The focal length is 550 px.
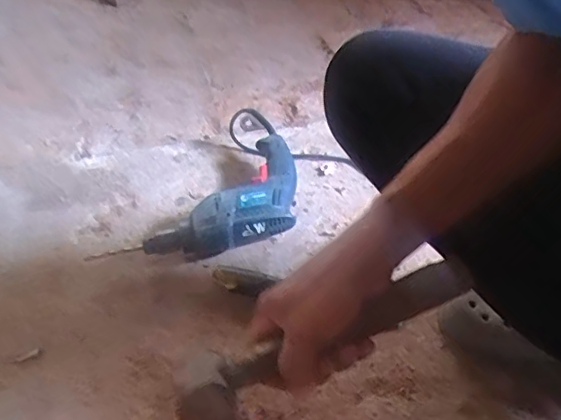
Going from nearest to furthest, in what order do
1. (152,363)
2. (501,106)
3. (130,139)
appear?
1. (501,106)
2. (152,363)
3. (130,139)

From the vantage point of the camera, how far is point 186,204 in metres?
0.85

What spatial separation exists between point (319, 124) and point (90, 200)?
419mm

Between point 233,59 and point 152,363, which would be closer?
point 152,363

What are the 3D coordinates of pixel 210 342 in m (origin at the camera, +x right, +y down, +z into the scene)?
(-0.084, 0.159, 0.658)

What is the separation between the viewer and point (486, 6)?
51.72 inches

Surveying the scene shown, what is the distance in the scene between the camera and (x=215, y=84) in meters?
1.19

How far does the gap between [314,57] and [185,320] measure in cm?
82.8

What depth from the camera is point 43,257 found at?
0.79 meters

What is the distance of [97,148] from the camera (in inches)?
39.84

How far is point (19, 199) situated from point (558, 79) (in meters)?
0.79

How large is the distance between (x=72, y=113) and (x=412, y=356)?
0.83 m

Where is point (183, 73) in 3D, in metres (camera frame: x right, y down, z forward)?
(-0.216, -0.303, 1.219)

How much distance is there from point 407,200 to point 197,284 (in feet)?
1.32

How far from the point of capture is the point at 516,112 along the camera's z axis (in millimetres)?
374

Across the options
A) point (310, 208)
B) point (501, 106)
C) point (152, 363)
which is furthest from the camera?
point (310, 208)

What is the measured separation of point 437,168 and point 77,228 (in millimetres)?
611

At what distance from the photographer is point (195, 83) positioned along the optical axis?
1.20m

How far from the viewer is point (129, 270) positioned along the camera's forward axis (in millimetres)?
745

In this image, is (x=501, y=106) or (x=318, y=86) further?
(x=318, y=86)

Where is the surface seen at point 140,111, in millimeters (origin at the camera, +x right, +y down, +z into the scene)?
(-285, -200, 1116)

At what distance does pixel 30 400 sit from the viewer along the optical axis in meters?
0.62

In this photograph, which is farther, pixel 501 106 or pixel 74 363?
pixel 74 363
